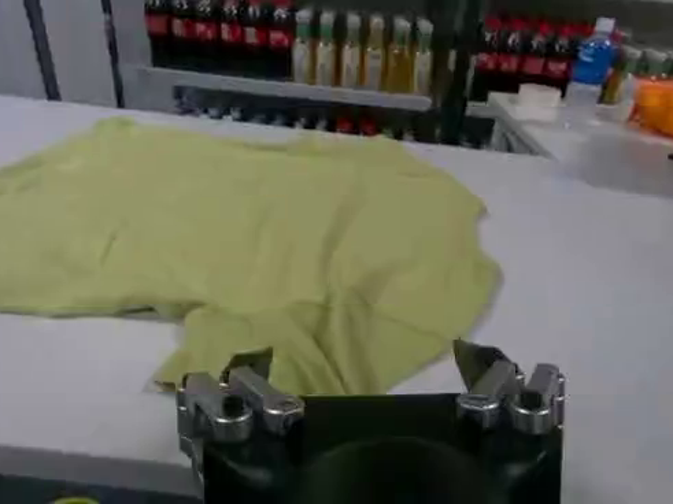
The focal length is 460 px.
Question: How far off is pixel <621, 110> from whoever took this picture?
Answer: About 1074 millimeters.

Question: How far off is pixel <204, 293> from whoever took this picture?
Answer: About 331 millimeters.

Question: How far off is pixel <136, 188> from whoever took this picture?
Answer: About 478 millimeters.

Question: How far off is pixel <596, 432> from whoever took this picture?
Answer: About 246 millimeters.

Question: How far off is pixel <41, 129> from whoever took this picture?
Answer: About 624 millimeters.

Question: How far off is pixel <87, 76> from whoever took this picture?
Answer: About 1981 millimeters.

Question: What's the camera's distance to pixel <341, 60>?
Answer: Its depth is about 1351 millimeters.

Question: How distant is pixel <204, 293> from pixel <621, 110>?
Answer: Roughly 1147 millimeters in a straight line.

